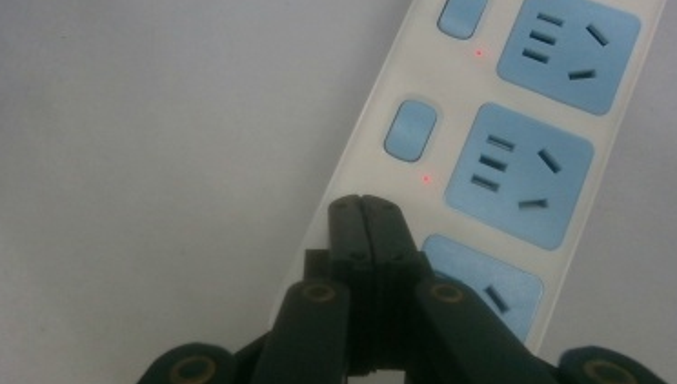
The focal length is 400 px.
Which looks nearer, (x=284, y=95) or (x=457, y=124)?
(x=457, y=124)

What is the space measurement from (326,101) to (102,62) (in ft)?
0.30

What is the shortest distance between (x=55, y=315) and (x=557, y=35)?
192 millimetres

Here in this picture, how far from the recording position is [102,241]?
0.14m

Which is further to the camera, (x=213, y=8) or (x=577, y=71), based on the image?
(x=213, y=8)

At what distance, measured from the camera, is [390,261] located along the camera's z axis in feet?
0.25

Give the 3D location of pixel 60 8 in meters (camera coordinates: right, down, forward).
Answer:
(-0.113, -0.075, 0.158)

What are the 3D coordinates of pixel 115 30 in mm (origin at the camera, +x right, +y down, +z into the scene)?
(-90, -65, 156)

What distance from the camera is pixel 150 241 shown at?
0.14 meters

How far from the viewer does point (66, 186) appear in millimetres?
145

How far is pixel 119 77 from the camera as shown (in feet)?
0.50

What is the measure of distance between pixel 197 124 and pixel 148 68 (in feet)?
0.10

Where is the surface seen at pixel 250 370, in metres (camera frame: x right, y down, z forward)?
(-0.014, 0.028, 0.061)

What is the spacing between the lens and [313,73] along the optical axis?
6.00 inches

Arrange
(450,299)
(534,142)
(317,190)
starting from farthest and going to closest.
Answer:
(317,190) → (534,142) → (450,299)

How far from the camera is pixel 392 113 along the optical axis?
0.390ft

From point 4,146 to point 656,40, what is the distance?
0.25 metres

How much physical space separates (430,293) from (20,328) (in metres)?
0.15

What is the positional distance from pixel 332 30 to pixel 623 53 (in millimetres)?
96

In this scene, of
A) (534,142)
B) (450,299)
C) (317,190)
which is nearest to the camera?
(450,299)

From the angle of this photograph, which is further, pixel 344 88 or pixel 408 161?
pixel 344 88

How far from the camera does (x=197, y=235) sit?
5.59 inches

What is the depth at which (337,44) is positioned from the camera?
0.507 feet
